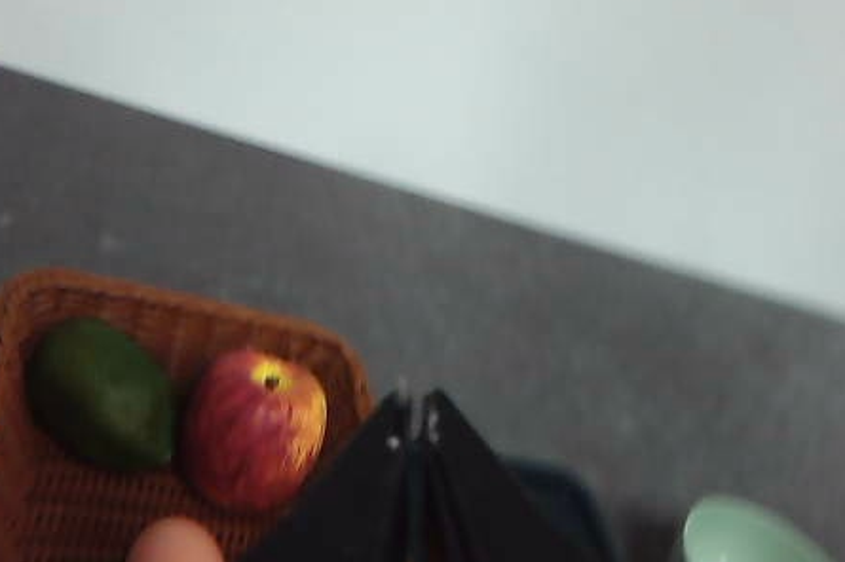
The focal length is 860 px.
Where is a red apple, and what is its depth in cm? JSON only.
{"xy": [257, 411], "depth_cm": 40.8}
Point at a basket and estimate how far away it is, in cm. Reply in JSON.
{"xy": [33, 530], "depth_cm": 38.4}
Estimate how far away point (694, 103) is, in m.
0.875
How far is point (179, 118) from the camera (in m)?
0.759
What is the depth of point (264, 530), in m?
0.439
